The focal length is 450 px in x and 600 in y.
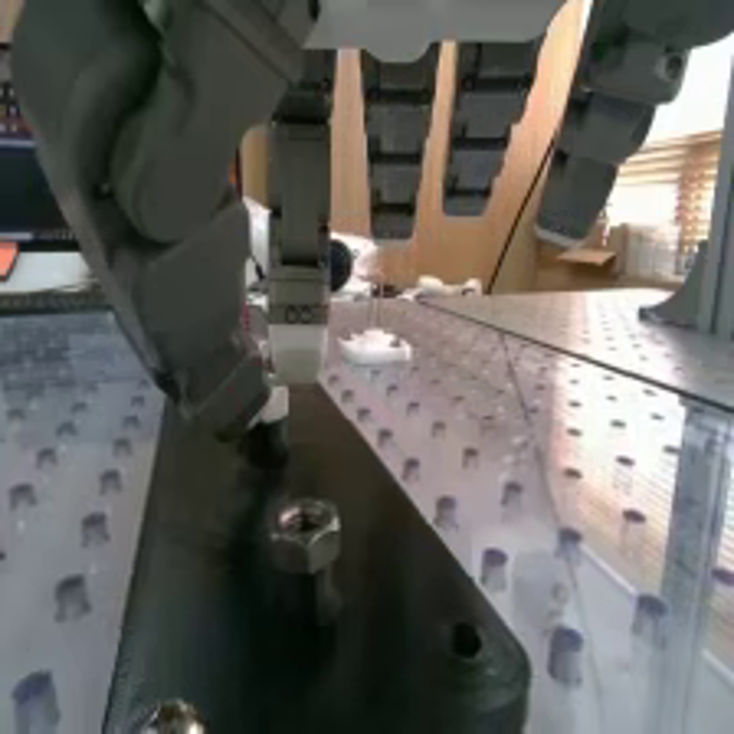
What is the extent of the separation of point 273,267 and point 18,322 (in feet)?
1.22

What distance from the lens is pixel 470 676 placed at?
7.6 centimetres

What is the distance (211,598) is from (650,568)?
0.10 metres

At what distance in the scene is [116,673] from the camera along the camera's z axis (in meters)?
0.08

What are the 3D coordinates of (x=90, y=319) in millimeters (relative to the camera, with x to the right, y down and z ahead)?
(-254, -31, 402)

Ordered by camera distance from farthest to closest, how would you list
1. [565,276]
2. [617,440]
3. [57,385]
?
1. [565,276]
2. [57,385]
3. [617,440]

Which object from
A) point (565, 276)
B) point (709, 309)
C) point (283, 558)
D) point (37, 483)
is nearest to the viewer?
point (283, 558)

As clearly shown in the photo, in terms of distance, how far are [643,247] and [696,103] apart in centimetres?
67.9

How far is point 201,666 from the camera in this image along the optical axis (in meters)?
0.08

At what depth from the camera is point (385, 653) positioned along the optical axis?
0.262ft

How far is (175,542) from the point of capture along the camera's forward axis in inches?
4.21

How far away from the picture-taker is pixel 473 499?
14.0 centimetres

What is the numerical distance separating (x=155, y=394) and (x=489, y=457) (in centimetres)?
16.4

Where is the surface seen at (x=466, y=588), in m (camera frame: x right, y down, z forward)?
(0.020, 0.035, 0.094)

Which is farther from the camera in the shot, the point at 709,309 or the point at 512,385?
the point at 709,309

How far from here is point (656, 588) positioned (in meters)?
0.10

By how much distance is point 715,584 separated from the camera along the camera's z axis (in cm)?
10.6

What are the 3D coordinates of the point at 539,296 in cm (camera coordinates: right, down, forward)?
(22.0, -6.8, 58.9)

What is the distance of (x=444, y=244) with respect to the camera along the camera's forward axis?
2.99 meters

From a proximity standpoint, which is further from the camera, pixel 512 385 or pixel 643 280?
pixel 643 280

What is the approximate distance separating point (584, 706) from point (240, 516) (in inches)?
3.26

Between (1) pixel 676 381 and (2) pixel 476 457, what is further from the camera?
(1) pixel 676 381

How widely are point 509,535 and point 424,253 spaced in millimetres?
2899
